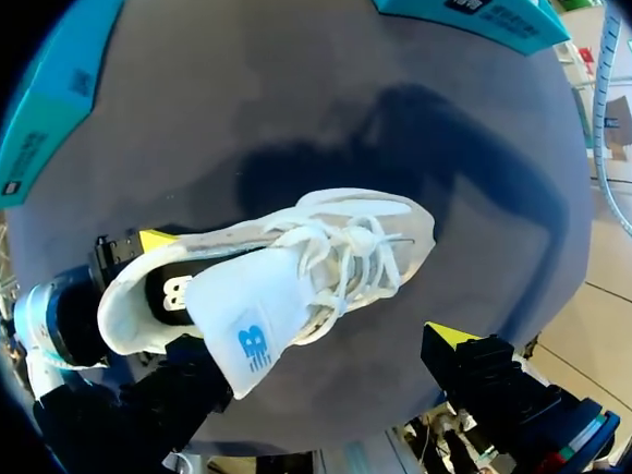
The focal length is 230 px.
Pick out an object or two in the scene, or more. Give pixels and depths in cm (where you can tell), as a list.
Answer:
- shoe [337,248]: 13.3 cm
- white tongue [239,324]

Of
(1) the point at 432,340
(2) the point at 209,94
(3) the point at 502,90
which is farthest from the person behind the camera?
(3) the point at 502,90

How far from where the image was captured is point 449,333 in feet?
0.277

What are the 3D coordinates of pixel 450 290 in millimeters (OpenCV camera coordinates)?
(170, 68, 252)

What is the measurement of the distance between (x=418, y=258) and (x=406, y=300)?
0.095m

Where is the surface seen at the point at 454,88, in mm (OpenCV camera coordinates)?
(168, -191, 206)

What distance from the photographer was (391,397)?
0.275m

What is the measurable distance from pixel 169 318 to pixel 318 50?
30.4cm

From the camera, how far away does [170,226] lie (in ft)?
0.676

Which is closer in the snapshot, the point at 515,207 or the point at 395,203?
the point at 395,203

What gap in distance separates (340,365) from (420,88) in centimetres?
34.7

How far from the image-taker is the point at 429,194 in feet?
0.746

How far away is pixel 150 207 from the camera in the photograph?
200 millimetres

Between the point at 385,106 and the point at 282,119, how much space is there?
106mm

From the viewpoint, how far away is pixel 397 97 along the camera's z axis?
20.5 centimetres

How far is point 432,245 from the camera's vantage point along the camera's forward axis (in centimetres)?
17.7

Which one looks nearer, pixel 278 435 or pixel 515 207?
pixel 515 207

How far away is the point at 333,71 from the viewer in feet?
0.636
